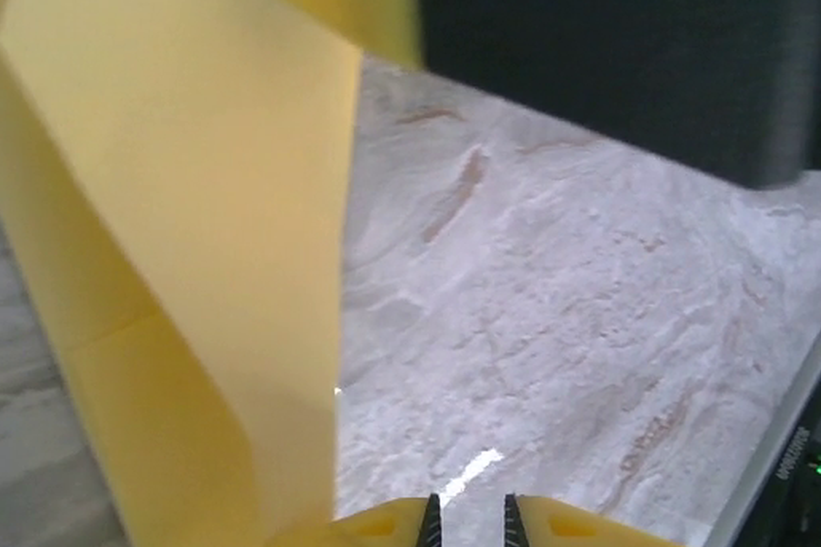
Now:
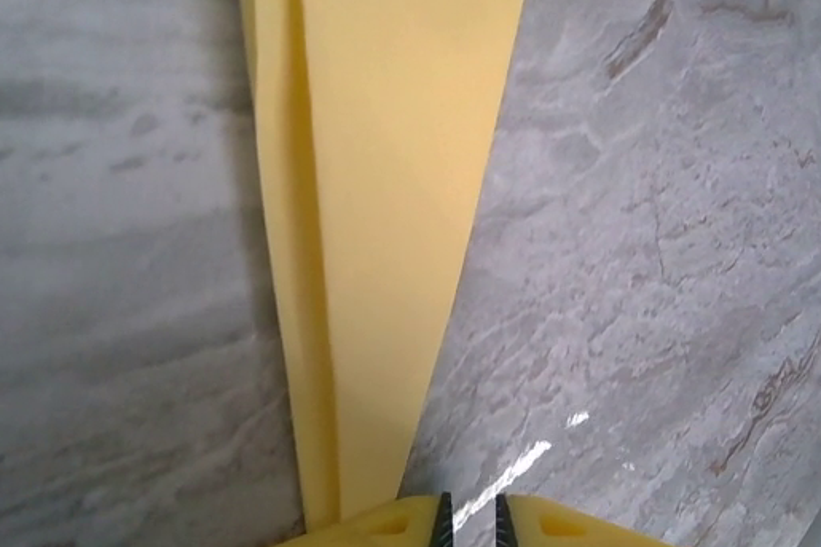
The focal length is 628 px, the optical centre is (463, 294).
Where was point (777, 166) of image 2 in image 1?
[621, 260]
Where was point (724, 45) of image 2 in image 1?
[549, 176]
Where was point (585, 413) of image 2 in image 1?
hidden
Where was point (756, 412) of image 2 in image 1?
[624, 473]
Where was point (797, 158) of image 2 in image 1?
[644, 246]
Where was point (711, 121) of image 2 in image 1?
[543, 244]
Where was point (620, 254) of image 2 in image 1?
[456, 385]
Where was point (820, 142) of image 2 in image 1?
[667, 225]
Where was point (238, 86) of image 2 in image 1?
[35, 369]
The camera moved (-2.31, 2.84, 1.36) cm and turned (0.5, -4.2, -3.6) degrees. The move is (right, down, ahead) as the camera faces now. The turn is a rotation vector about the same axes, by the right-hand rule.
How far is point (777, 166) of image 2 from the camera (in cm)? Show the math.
Same point in image 1: (621, 260)
Lens distortion: small
With the camera's turn undone = (621, 260) rotated by (-0.5, 4.2, 3.6) degrees = (673, 276)
Shift in y = 276 - 166 = 110 px
Pixels from centre = 276 - 294 = -18 px
Depth = (focal length * move down - pixels from centre * move ahead) / shift = (628 * 2.84 - (-18) * 1.36) / 110 = (1783.52 - (-24.48)) / 110 = 1808 / 110 = 16.4 cm
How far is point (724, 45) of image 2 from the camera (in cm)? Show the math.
Same point in image 1: (549, 176)
Lens distortion: small
With the camera's turn undone = (549, 176) rotated by (-0.5, 4.2, 3.6) degrees = (603, 187)
Shift in y = 187 - 45 = 142 px
Pixels from centre = 187 - 294 = -107 px
Depth = (focal length * move down - pixels from centre * move ahead) / shift = (628 * 2.84 - (-107) * 1.36) / 142 = (1783.52 - (-145.52)) / 142 = 1929.04 / 142 = 13.6 cm
